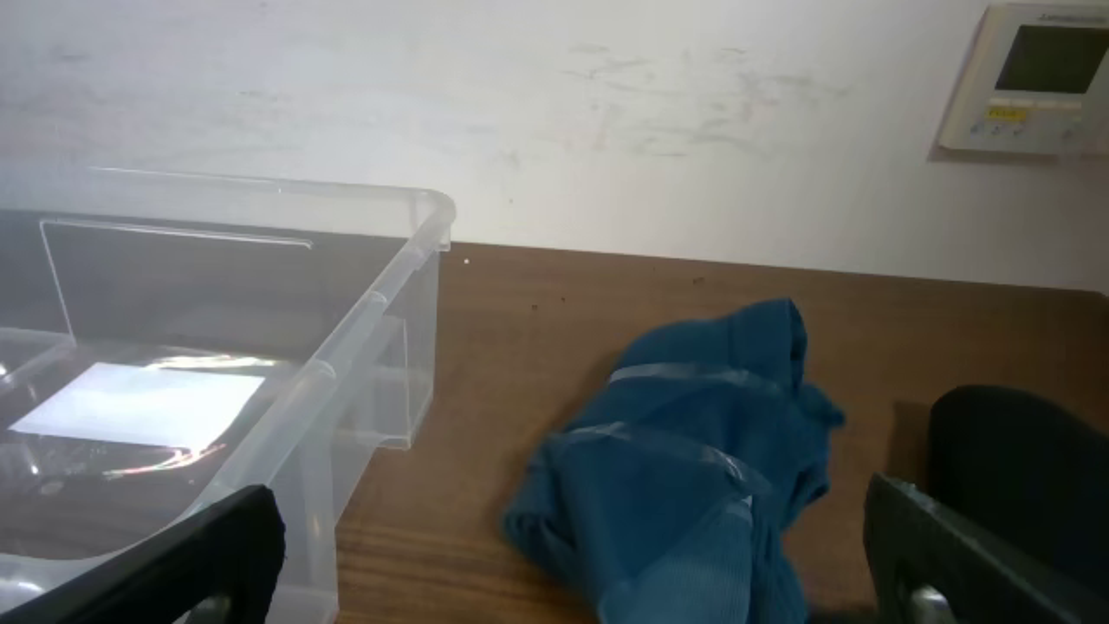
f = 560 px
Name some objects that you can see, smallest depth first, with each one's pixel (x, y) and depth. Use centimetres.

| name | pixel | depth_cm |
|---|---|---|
| blue folded cloth | [669, 498] | 25.4 |
| white paper | [110, 403] | 36.4 |
| clear plastic container | [172, 345] | 41.8 |
| white wall thermostat | [1035, 80] | 49.8 |

